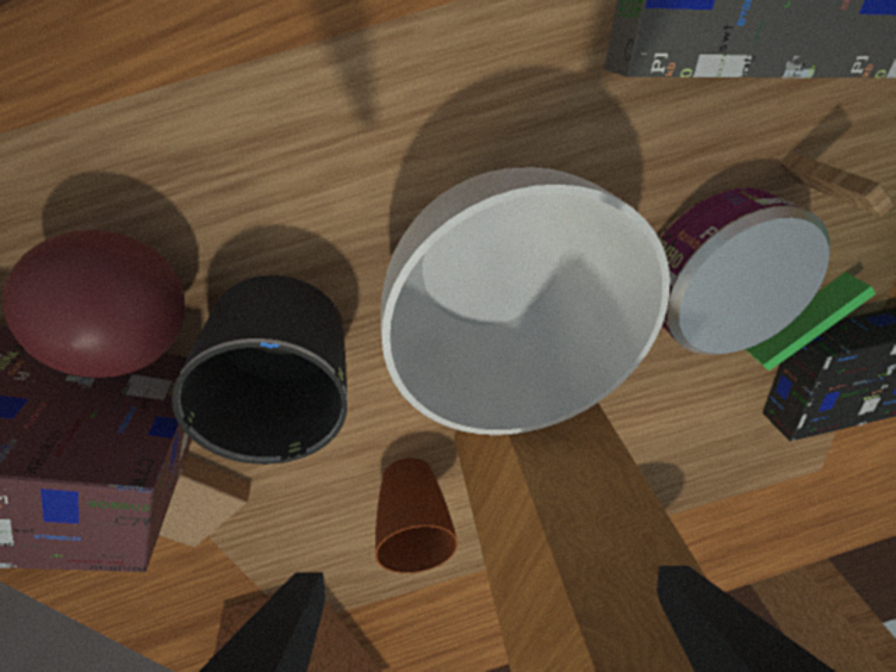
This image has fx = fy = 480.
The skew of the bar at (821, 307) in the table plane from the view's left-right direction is 47°.
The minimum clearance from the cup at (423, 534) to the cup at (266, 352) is 8.1 cm.
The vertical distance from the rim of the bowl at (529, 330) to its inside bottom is 5.9 cm.
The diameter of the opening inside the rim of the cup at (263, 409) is 6.4 cm.
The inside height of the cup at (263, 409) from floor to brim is 5.5 cm.
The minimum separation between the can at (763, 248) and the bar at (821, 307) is 3.7 cm.
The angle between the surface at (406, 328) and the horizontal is 67°.
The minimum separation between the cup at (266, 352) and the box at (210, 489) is 7.3 cm.
